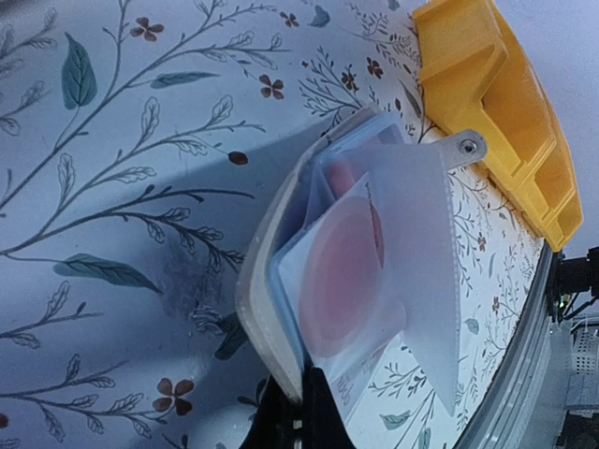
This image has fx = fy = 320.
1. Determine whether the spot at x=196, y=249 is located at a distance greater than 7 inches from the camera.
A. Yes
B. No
B
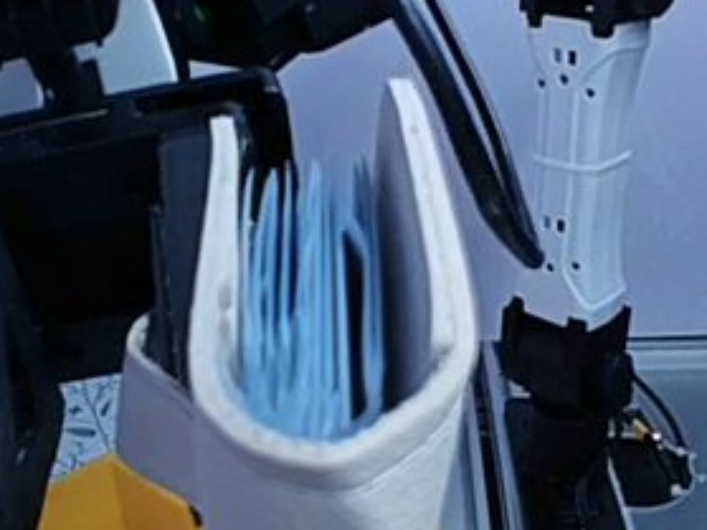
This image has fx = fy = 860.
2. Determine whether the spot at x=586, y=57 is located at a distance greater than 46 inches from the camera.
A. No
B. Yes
A
